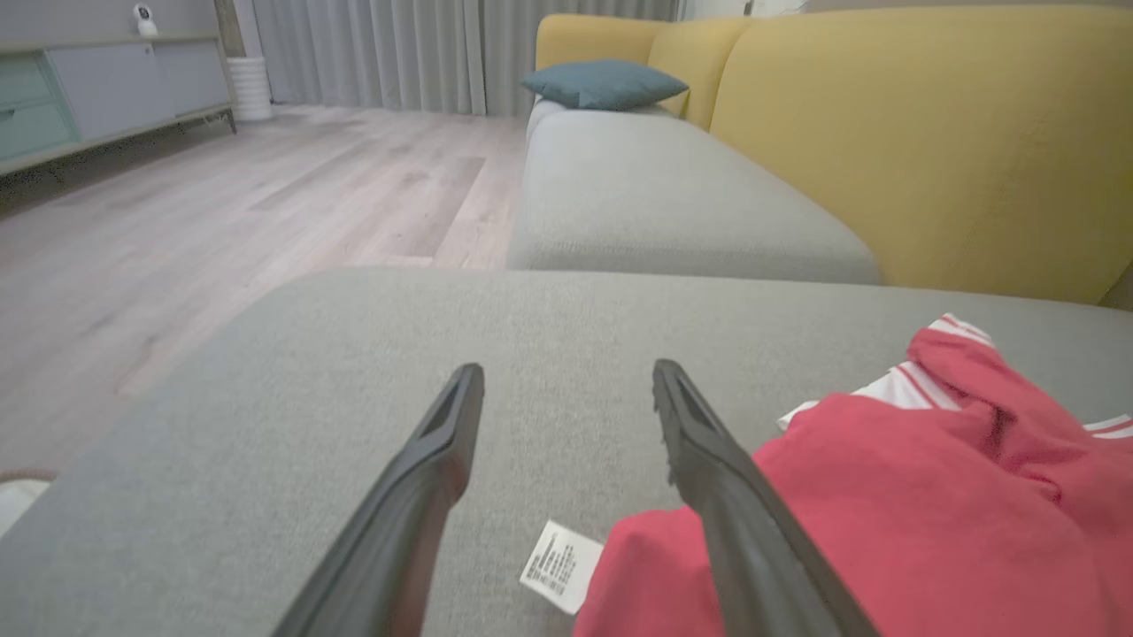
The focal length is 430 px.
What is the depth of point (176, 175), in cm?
177.1
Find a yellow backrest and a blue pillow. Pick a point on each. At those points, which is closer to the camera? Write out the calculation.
Yellow backrest: pixel (938, 118), depth ≈ 60.3 cm
Blue pillow: pixel (604, 85), depth ≈ 152.8 cm
Comparison: 60.3 < 152.8
Closer to the camera: yellow backrest
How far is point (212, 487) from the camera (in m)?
0.22
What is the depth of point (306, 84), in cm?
328.7
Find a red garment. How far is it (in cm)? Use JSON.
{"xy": [961, 505], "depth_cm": 18.0}
